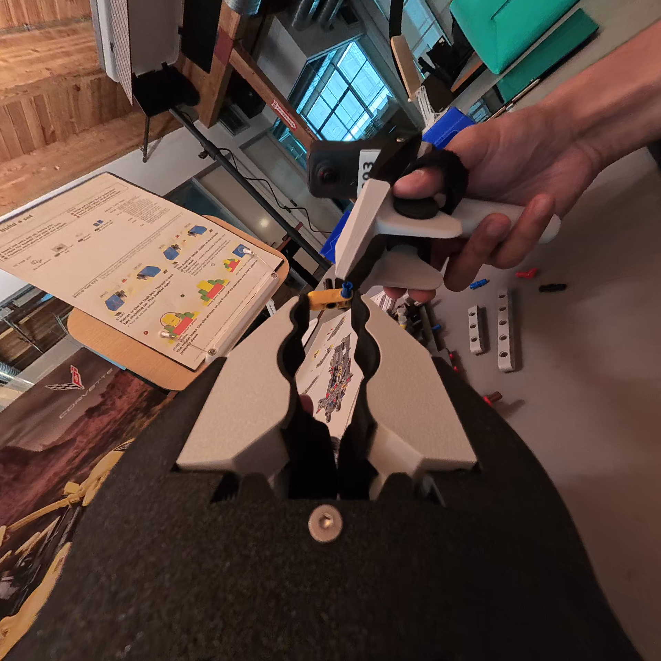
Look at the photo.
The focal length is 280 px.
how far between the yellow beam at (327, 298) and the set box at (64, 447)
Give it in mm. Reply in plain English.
Around 352 millimeters.

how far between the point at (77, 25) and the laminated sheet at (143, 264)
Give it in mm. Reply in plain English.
Around 3945 millimeters.

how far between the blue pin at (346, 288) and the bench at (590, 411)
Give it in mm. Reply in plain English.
Around 142 millimeters.

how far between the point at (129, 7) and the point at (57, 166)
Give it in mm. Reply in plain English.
Around 3986 millimeters.

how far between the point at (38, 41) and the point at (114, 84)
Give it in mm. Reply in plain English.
Around 973 millimeters.

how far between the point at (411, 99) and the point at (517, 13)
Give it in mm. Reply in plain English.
Around 432 millimeters.

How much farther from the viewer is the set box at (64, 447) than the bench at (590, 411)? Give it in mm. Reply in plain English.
Approximately 153 millimeters.

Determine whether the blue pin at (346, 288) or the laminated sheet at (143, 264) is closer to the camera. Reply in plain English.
The blue pin is in front.

